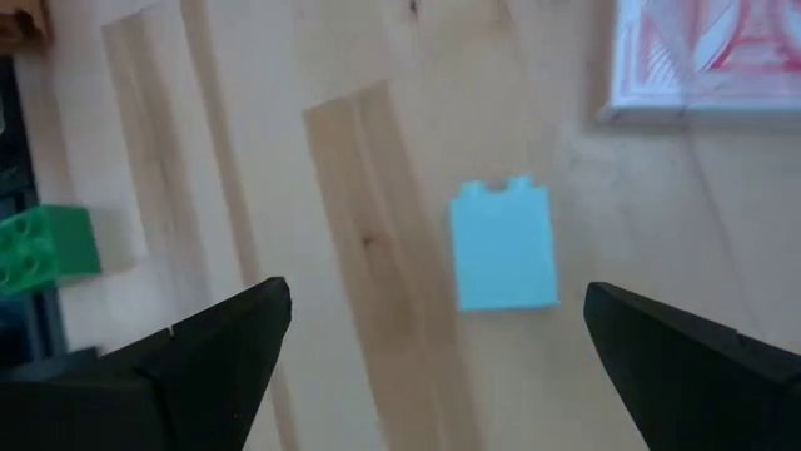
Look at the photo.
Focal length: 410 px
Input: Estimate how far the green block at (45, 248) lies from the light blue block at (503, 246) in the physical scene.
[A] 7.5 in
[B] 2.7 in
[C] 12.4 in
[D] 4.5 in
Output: A
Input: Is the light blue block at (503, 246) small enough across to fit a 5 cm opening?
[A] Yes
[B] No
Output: A
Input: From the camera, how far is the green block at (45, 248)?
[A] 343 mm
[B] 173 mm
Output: B
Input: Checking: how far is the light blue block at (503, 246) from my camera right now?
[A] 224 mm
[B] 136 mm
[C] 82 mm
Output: B
